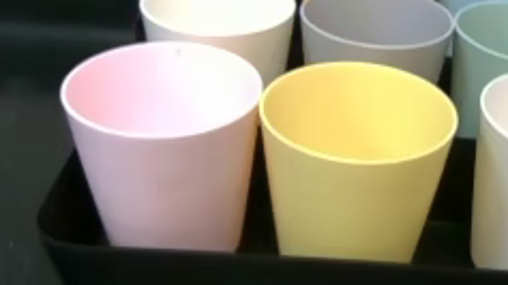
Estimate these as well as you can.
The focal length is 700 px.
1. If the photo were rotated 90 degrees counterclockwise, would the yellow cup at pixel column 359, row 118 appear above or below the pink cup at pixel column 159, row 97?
Above.
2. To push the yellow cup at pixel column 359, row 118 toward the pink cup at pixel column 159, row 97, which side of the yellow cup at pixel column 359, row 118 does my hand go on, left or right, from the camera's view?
Right.
